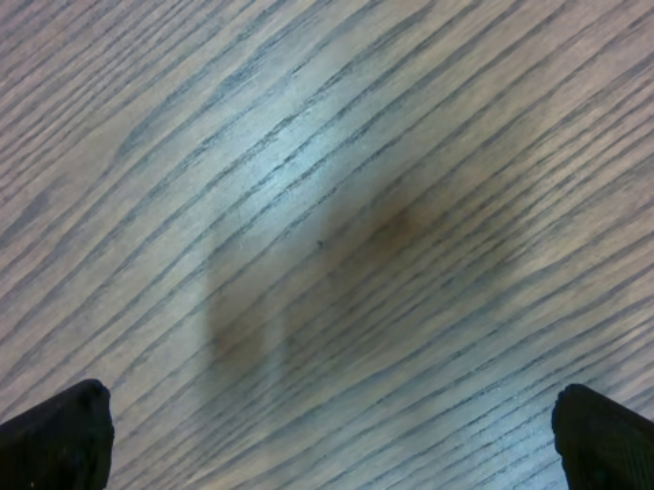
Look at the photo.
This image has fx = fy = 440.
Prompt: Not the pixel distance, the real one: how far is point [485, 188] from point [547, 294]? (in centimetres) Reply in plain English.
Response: A string stretched from point [485, 188] to point [547, 294] would measure 4.4 cm.

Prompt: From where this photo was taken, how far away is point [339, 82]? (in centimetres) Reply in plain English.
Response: Point [339, 82] sits 14.7 cm from the camera.

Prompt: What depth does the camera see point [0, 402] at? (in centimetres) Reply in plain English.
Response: The range from the camera to point [0, 402] is 17.1 cm.

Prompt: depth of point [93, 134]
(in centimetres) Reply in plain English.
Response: The distance between the lens and point [93, 134] is 15.5 cm.

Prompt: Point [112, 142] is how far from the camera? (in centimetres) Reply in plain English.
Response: The distance between the lens and point [112, 142] is 15.5 cm.

